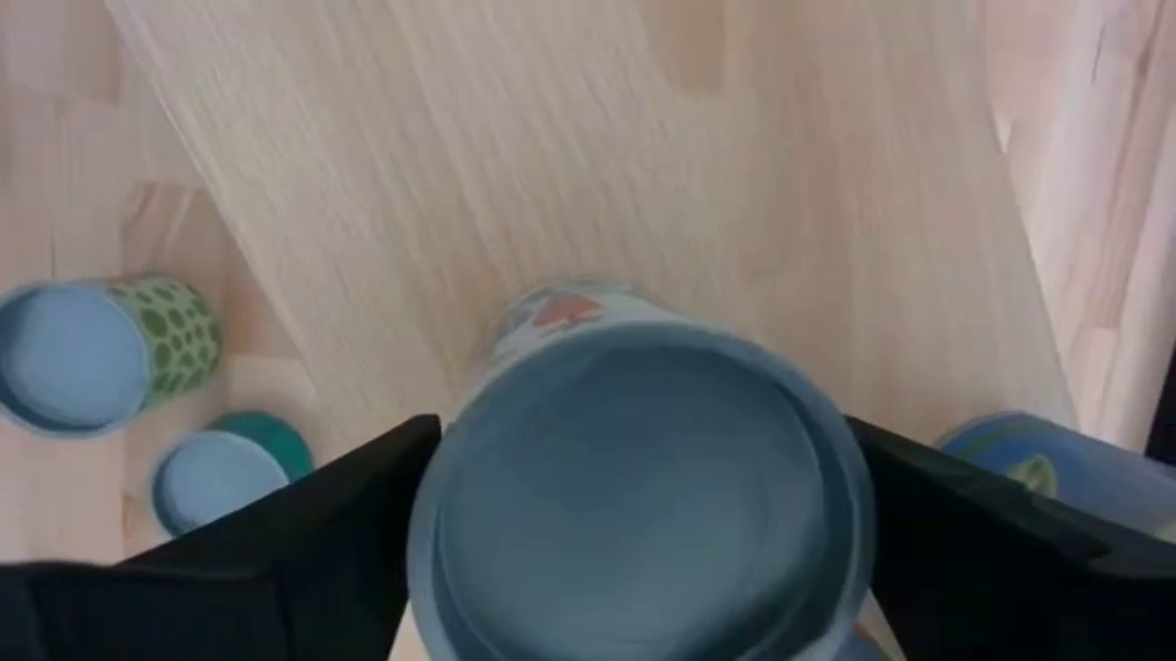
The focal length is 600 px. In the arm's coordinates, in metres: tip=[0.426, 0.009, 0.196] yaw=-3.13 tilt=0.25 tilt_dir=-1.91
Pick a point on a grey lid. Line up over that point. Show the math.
Grey lid: at (76, 366)
Where the gripper would land: (642, 434)
Error right in the picture: about -0.205 m
Error up in the picture: about -0.011 m (measured parallel to the ground, though from here the point appears above the landing spot)
Picture right, in the arm's axes = (cos(yaw), sin(yaw)) = (cos(-3.13), sin(-3.13)) = (-1.000, -0.012)
Picture up, in the arm's axes = (-sin(yaw), cos(yaw)) = (0.012, -1.000)
Move = error right * picture right + error up * picture up = -0.205 * (-1.000, -0.012) + (-0.011) * (0.012, -1.000) = (0.205, 0.013) m
Target = tip + move = (0.426, 0.009) + (0.205, 0.013) = (0.631, 0.022) m
Distance to move = sqrt(0.205^2 + 0.013^2) = 0.205 m
Lined up already (within 0.02 m)? 0.205 >= 0.02, so no
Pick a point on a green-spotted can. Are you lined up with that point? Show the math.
Green-spotted can: at (113, 346)
Where the gripper would land: (642, 434)
Error right in the picture: about -0.189 m
Error up in the picture: about -0.003 m
Picture right, in the arm's axes = (cos(yaw), sin(yaw)) = (cos(-3.13), sin(-3.13)) = (-1.000, -0.012)
Picture up, in the arm's axes = (-sin(yaw), cos(yaw)) = (0.012, -1.000)
Move = error right * picture right + error up * picture up = -0.189 * (-1.000, -0.012) + (-0.003) * (0.012, -1.000) = (0.189, 0.005) m
Target = tip + move = (0.426, 0.009) + (0.189, 0.005) = (0.615, 0.014) m
Distance to move = sqrt(0.189^2 + 0.005^2) = 0.189 m
Lined up (within 0.02 m)? 0.189 >= 0.02, so no
